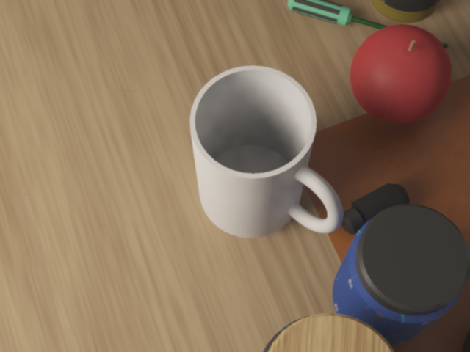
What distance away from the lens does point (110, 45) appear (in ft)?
1.911

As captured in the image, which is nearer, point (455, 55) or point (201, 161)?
point (201, 161)

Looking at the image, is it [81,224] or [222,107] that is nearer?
[222,107]

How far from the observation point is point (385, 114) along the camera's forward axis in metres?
0.517

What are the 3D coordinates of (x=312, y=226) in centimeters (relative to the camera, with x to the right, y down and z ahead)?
(5.3, 3.5, 48.6)

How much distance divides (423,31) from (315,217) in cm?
15.6

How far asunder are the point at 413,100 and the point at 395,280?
0.157 metres

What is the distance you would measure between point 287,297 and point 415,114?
0.523ft

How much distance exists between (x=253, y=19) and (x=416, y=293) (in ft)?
0.949

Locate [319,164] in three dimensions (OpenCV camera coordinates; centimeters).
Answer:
(6.4, -0.9, 54.1)

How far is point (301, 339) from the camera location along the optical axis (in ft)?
1.257

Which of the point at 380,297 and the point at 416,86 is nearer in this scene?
the point at 380,297

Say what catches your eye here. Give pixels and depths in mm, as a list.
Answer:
- screwdriver [331, 13]: 578 mm
- mug [255, 141]: 536 mm

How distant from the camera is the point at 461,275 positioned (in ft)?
1.311

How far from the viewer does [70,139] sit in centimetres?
55.0

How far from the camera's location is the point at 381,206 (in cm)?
50.2

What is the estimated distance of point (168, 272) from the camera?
50.9 cm

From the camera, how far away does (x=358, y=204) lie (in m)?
0.504
